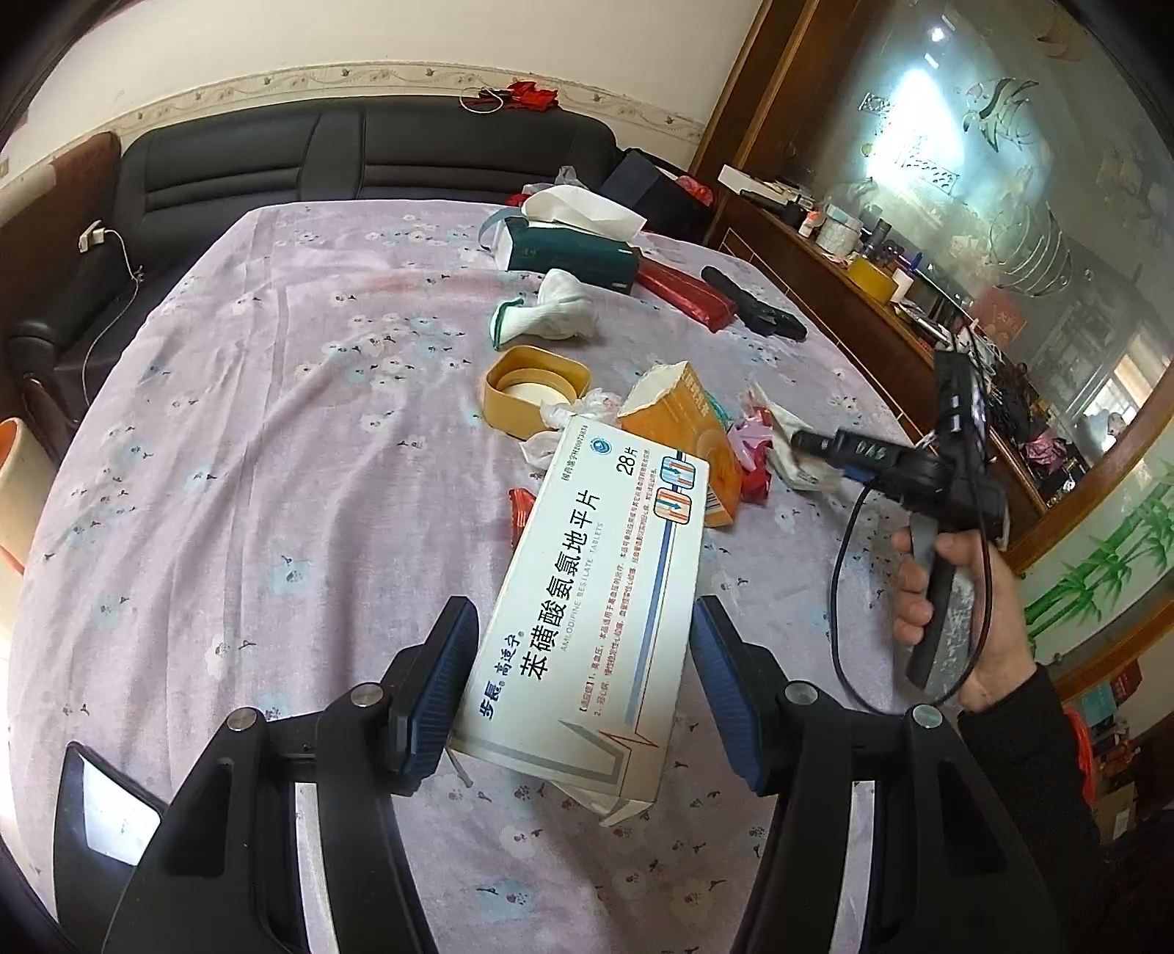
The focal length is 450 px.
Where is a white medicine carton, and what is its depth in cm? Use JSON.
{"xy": [572, 687], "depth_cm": 9.4}
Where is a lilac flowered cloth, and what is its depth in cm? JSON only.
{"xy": [283, 478], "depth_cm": 22.2}
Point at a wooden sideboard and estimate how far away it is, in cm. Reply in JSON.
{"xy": [866, 329], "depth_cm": 70.4}
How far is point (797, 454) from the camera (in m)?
0.330
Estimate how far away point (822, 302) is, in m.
0.802
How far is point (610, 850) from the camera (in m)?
0.155
